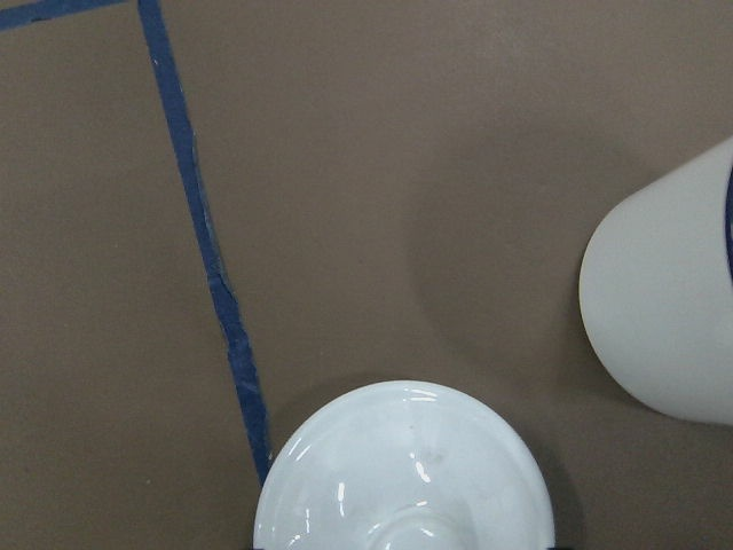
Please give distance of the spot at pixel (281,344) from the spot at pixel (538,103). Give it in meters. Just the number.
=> 0.155
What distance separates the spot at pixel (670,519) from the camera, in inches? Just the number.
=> 8.5
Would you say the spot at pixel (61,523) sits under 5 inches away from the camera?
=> no
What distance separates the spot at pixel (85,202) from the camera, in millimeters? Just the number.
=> 221
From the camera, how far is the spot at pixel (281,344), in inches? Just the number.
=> 8.5
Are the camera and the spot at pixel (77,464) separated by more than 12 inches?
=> no
